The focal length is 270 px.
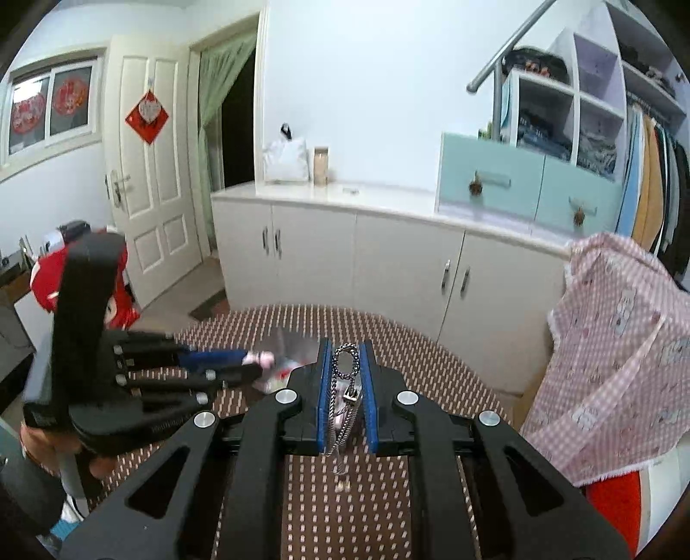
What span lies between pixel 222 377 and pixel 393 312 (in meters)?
0.903

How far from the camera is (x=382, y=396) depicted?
0.083 meters

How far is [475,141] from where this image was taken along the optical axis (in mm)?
710

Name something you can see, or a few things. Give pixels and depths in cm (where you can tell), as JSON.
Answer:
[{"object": "silver chain necklace", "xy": [342, 400]}, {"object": "white door", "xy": [151, 194], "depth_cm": 146.6}]

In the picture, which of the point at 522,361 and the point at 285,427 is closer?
the point at 285,427

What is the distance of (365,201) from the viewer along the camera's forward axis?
0.969m

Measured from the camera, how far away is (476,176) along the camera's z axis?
2.500 ft

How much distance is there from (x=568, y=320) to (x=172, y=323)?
79.34 inches

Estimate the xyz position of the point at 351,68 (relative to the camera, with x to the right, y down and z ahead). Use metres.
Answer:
(0.038, -1.056, 1.014)

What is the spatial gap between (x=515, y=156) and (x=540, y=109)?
0.296 meters

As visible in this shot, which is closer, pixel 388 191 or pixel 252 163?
pixel 388 191

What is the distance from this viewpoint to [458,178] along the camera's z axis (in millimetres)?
792

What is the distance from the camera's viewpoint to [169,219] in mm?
1712

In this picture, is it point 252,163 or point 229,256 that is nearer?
point 229,256

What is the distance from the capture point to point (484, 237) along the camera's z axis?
2.486 ft

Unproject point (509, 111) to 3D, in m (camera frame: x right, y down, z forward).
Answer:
(0.560, -0.575, 0.635)

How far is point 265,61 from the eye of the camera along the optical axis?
45.17 inches

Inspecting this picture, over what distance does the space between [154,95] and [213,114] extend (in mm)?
554
